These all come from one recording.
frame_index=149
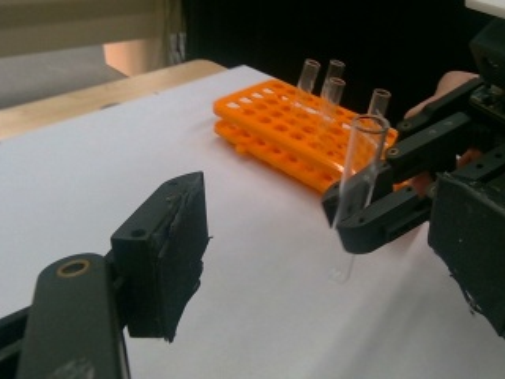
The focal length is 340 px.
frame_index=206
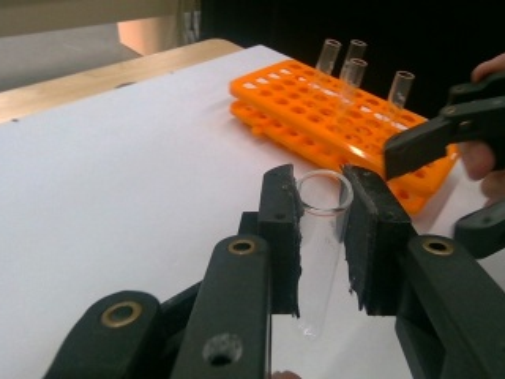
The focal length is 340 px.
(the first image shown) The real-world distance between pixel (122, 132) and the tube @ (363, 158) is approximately 337 mm.
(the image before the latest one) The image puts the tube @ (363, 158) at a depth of 151 mm.
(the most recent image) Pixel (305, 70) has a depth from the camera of 431 mm.
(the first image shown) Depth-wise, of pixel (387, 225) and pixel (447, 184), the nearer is pixel (447, 184).
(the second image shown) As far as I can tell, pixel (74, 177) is 321 mm from the camera.
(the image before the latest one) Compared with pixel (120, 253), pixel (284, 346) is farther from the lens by 160 mm.
